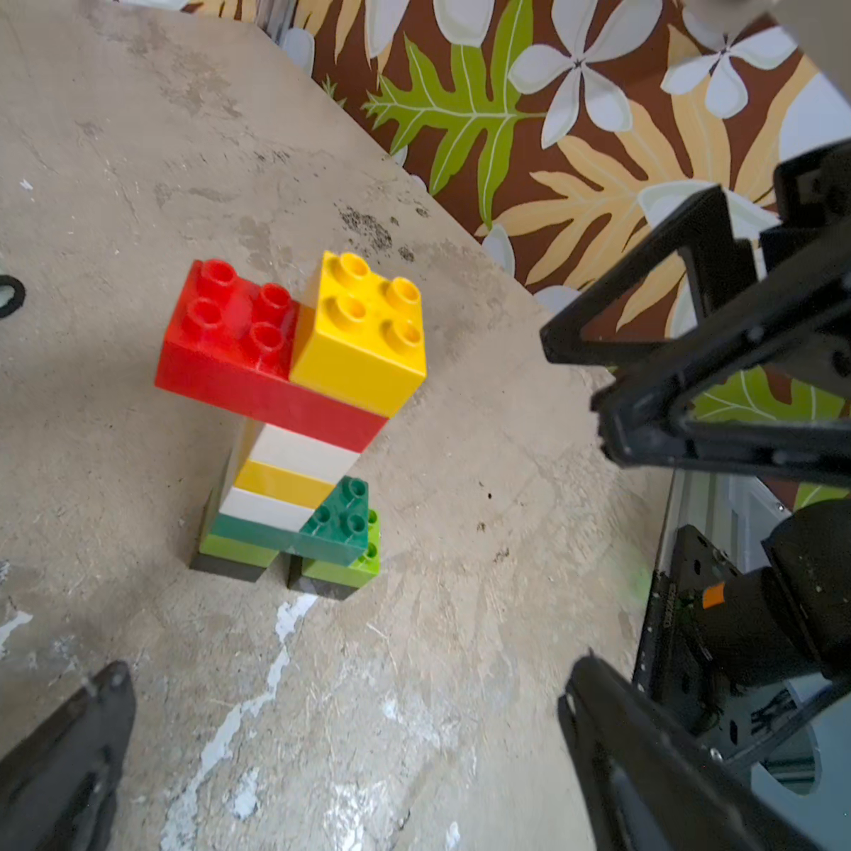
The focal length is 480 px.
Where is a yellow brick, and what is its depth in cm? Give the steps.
Pixel: (359, 359)
Endpoints: (340, 401), (387, 280)
Span in pixels = sqrt((387 - 340)^2 + (401 - 280)^2) = 130 px
Actual span ≈ 3.5 cm
Depth = focal length * actual span / span in pixels = 480 * 3.5 / 130 = 12.9 cm
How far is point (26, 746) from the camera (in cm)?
7.1
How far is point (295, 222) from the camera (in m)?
0.410
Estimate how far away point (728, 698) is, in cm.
32.2
